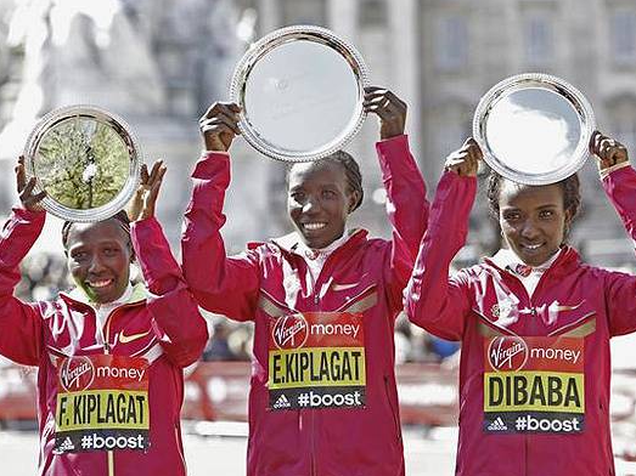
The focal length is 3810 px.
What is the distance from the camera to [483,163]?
1155 cm

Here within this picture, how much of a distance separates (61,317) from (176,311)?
653 millimetres

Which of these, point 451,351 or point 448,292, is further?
point 451,351

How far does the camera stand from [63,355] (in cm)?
1167

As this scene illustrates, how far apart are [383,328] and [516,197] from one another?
65 cm

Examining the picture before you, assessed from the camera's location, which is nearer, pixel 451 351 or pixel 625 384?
pixel 625 384

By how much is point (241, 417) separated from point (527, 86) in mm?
22368

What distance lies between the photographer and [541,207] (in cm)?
1130

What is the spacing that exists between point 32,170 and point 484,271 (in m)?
1.43

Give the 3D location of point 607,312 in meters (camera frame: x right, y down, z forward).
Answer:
(0.86, 0.22, 11.31)

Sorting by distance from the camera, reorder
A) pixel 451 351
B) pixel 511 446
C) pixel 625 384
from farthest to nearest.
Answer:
pixel 451 351 → pixel 625 384 → pixel 511 446

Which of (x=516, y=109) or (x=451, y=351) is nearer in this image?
(x=516, y=109)

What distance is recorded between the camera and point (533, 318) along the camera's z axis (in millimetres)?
11234

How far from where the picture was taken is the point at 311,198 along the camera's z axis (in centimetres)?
1166

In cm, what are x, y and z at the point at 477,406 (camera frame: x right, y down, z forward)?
(47, 50, 1119)

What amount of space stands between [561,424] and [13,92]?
57411mm

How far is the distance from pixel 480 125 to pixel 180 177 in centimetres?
5637

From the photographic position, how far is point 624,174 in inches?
440

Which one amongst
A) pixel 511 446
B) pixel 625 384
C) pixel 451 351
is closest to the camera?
pixel 511 446

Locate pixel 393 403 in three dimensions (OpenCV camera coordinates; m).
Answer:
(0.23, 0.50, 11.55)

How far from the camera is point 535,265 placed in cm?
1137

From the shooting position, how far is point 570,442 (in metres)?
11.0

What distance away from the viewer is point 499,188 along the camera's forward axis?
11453 mm
